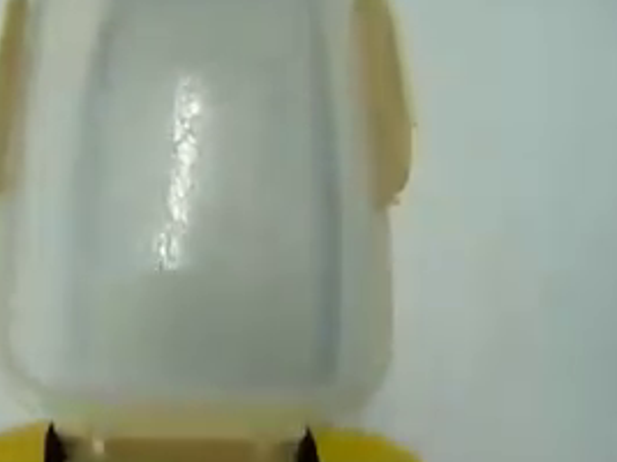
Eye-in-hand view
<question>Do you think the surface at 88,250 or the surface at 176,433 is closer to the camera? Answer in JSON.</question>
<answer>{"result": "surface at 176,433"}</answer>
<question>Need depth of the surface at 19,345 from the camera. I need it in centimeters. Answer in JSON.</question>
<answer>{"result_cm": 18.1}</answer>
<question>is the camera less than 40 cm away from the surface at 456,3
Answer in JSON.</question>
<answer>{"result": true}</answer>
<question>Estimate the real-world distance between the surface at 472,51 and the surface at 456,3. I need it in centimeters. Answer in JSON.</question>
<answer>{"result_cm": 2.8}</answer>
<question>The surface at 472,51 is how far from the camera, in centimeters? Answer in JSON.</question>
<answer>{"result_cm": 22.3}</answer>
